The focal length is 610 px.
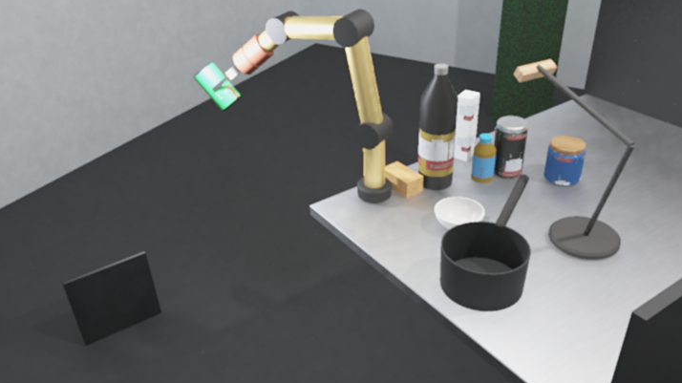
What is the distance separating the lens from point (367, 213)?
4.828 feet

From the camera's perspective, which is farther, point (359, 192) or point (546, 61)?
point (359, 192)

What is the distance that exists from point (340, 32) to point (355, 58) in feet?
0.21

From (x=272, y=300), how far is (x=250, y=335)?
0.711ft

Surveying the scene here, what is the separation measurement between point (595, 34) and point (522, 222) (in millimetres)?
821

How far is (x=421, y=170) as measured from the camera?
5.057 ft

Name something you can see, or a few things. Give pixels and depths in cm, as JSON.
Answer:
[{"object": "box", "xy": [466, 124], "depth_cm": 161.3}, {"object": "bowl", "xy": [458, 211], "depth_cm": 144.3}, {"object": "bottle", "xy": [483, 159], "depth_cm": 153.3}, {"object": "block", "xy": [404, 180], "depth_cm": 151.3}]

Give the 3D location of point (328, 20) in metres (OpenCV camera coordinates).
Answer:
(-0.029, -0.384, 1.376)

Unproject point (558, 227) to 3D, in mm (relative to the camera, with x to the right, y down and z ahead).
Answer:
(480, 81, 1365)

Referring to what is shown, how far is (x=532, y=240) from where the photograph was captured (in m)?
1.36

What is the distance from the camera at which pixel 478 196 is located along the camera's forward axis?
1.52m

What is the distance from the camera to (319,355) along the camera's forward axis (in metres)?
2.32

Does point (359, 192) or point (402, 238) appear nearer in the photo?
point (402, 238)

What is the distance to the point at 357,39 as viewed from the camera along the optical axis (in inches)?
51.55

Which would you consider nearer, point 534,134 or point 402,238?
point 402,238

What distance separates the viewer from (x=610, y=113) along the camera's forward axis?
1879mm

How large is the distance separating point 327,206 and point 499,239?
17.09 inches

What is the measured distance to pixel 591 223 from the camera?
1.31 meters
